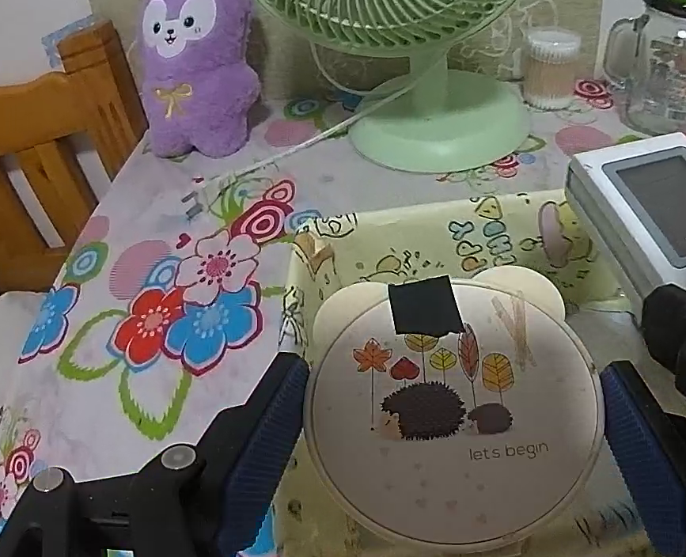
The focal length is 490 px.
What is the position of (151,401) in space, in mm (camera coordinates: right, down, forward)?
(-126, 79, 291)

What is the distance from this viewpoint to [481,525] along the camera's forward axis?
0.093 m

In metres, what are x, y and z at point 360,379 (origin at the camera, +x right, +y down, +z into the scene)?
(0.004, 0.025, 0.119)

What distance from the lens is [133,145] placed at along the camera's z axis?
551 mm

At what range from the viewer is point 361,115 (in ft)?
1.422

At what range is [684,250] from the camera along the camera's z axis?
0.330ft

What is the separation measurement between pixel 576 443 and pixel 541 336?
3.0 centimetres

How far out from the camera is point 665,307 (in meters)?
0.091

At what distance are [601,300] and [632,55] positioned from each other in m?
0.278

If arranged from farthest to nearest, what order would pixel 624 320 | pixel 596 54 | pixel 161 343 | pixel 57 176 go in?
pixel 57 176
pixel 596 54
pixel 161 343
pixel 624 320

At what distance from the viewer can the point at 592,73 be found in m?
0.478

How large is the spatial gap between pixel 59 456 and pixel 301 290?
0.222 metres

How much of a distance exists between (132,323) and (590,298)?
31.0cm

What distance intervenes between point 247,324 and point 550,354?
0.237 meters

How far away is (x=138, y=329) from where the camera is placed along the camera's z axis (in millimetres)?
334

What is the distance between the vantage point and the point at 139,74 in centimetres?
52.2

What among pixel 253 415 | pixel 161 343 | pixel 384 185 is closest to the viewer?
pixel 253 415

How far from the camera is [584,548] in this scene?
0.363ft

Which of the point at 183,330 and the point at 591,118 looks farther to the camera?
the point at 591,118

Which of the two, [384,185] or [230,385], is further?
[384,185]

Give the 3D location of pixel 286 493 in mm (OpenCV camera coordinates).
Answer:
(-20, 66, 141)

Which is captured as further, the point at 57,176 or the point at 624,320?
the point at 57,176

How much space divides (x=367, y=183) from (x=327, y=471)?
1.057ft
